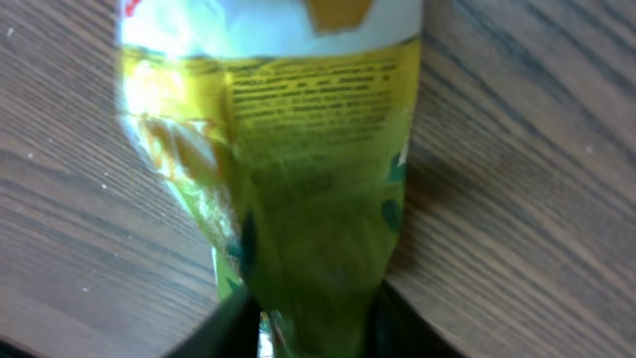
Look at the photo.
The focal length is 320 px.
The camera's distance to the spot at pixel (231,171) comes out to 72 millimeters.
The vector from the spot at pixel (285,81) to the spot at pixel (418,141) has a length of 47 millimeters.
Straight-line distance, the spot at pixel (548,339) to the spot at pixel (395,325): 101 millimeters.
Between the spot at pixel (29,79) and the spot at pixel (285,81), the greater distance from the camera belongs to the spot at pixel (29,79).
